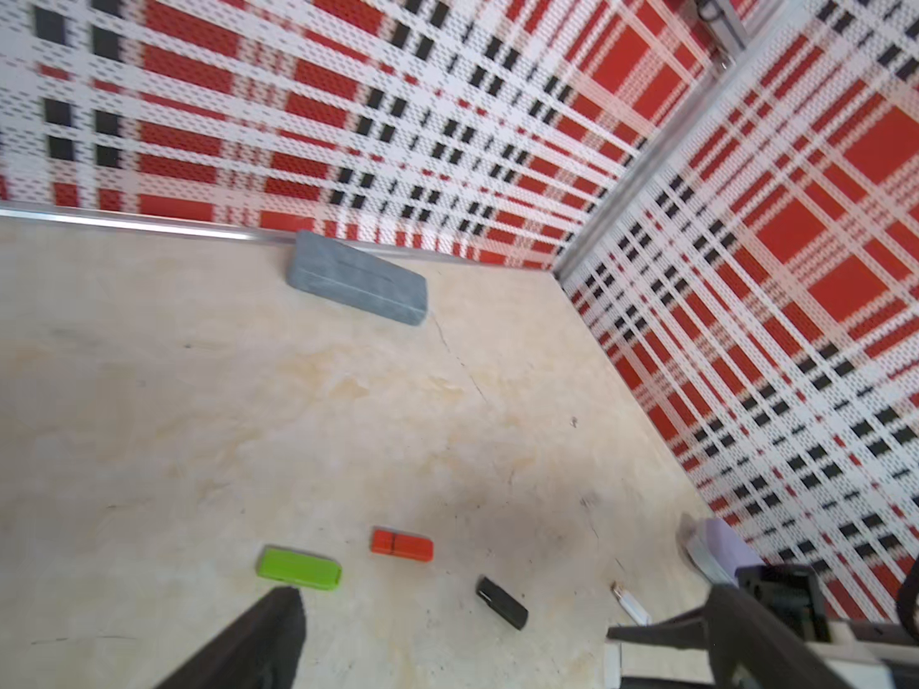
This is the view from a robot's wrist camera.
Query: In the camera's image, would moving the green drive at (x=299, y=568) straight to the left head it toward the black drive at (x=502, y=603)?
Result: No
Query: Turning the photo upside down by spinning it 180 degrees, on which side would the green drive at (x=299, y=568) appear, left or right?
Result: Right
